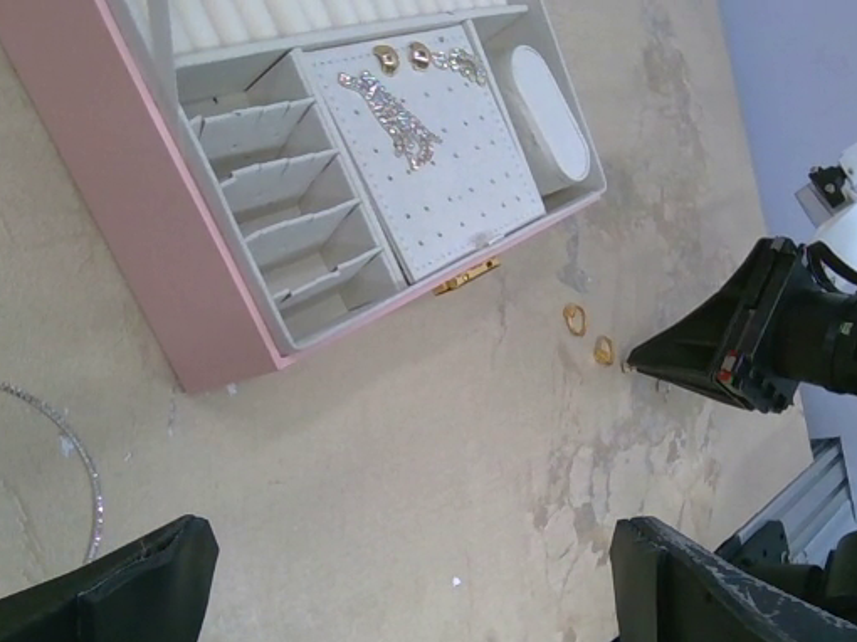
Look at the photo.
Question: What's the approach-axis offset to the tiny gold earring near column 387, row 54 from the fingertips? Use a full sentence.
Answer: Moving straight along its axis, the tool tip reaches the level of the tiny gold earring near column 387, row 54 after 9.1 in.

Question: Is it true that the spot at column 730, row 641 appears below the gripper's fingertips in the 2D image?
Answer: Yes.

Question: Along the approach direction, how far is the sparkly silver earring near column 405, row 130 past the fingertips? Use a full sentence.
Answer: The fingertips would draw even with the sparkly silver earring near column 405, row 130 after a forward move of 8.2 in.

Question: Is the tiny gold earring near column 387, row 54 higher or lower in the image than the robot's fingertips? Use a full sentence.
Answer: The tiny gold earring near column 387, row 54 is higher in the image.

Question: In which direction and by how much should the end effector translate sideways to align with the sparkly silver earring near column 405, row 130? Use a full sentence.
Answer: To be in line with the sparkly silver earring near column 405, row 130, the fingertips should slide 0.6 in to the left.

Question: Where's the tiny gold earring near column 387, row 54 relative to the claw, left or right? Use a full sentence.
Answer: Horizontally, the tiny gold earring near column 387, row 54 is offset from the gripper to the left.

